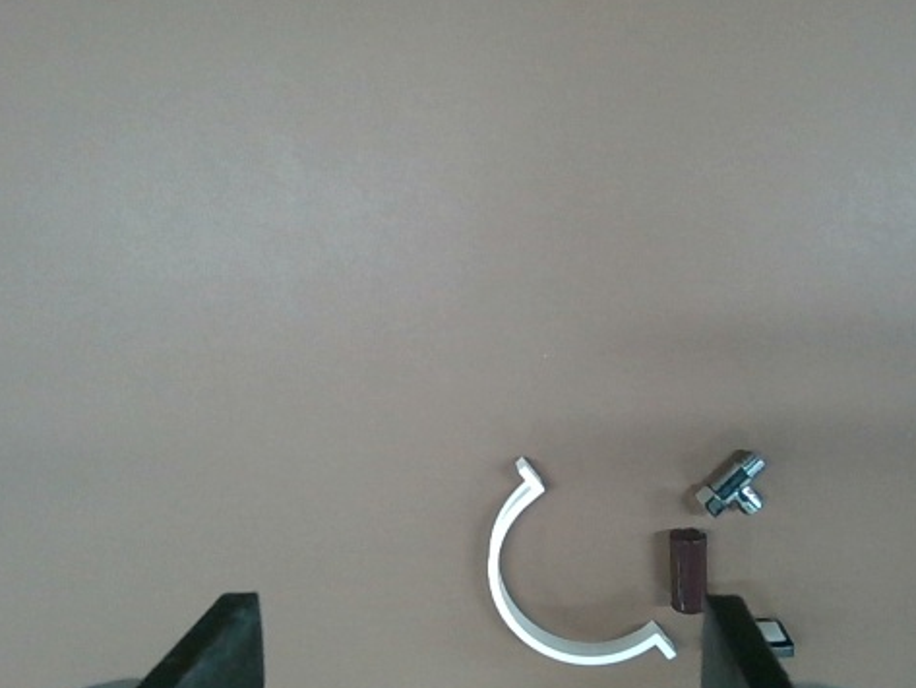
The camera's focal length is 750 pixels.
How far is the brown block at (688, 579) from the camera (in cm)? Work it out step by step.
Real span ≈ 6.7 cm
Edge pixels: (688, 528), (688, 613)
Apparent span = 613 - 528 = 85 px
Depth = focal length * real span / apparent span = 750 * 6.7 / 85 = 59.1 cm
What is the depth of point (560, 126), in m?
0.570
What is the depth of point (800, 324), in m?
0.590
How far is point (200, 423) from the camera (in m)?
0.592
